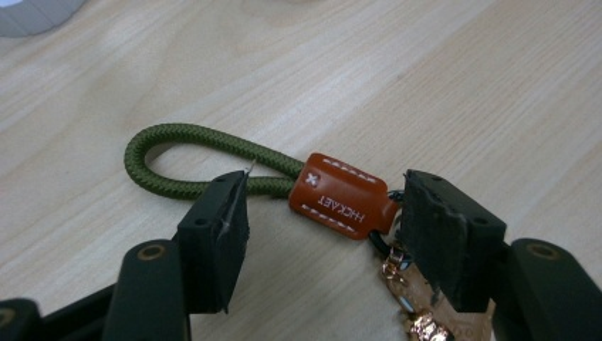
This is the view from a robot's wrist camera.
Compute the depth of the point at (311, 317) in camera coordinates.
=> 111 mm.
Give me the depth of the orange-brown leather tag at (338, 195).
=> 110 mm.
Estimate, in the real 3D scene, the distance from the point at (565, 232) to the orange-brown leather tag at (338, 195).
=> 97 mm.
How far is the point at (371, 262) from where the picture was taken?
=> 117 mm.
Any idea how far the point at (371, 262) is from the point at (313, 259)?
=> 22 mm.
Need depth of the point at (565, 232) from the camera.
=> 125 mm.
